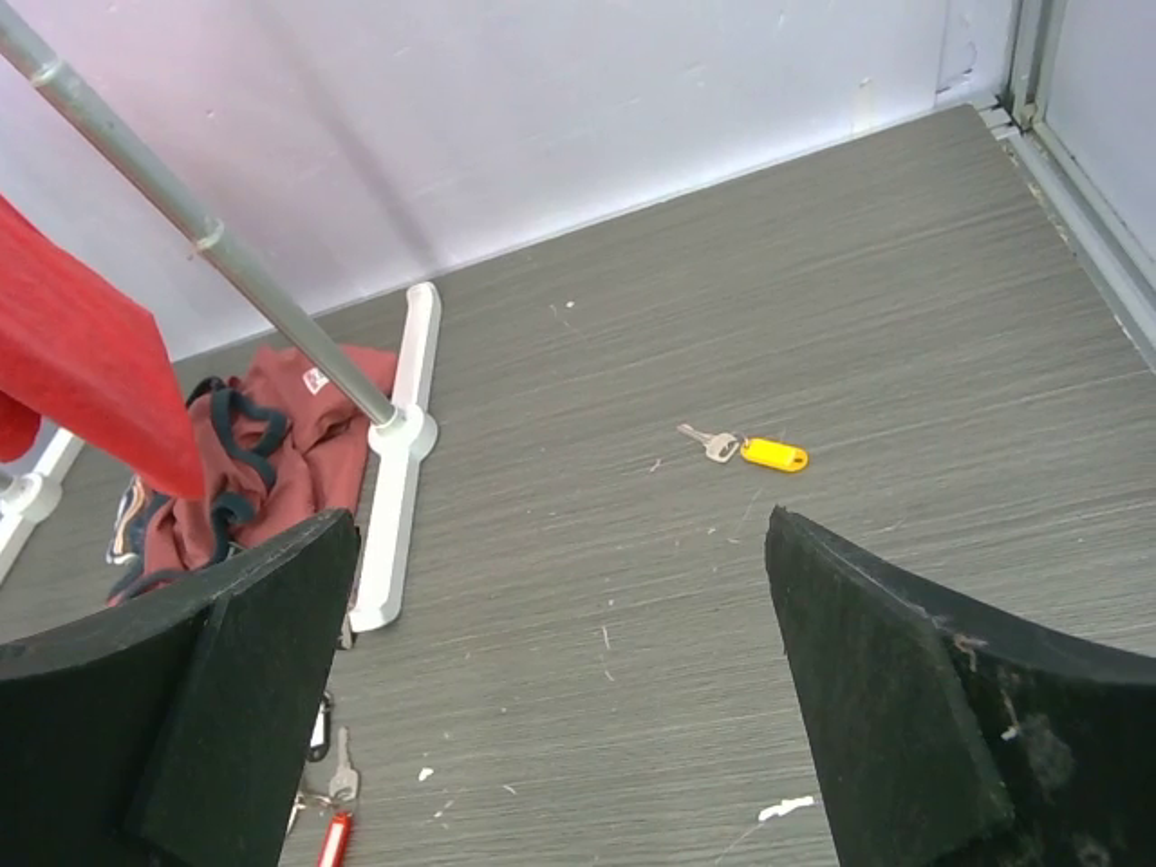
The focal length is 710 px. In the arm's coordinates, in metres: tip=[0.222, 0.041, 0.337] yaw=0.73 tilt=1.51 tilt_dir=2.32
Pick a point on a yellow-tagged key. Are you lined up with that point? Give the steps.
Yellow-tagged key: pixel (764, 452)
Where the gripper would land if lowered vertically: (770, 793)
Gap right in the picture ≈ 0.033 m
Gap up in the picture ≈ 0.221 m
Picture right, in the arm's axes = (cos(yaw), sin(yaw)) = (cos(0.73), sin(0.73)) = (0.745, 0.667)
Picture up, in the arm's axes = (-sin(yaw), cos(yaw)) = (-0.667, 0.745)
Move = gap right × picture right + gap up × picture up = 0.033 × (0.745, 0.667) + 0.221 × (-0.667, 0.745) = (-0.123, 0.187) m
Target = tip + move = (0.222, 0.041) + (-0.123, 0.187) = (0.099, 0.228) m
Length of the move = √((-0.123)² + 0.187²) = 0.224 m
Lined up (within 0.02 m)? 0.224 ≥ 0.02, so no
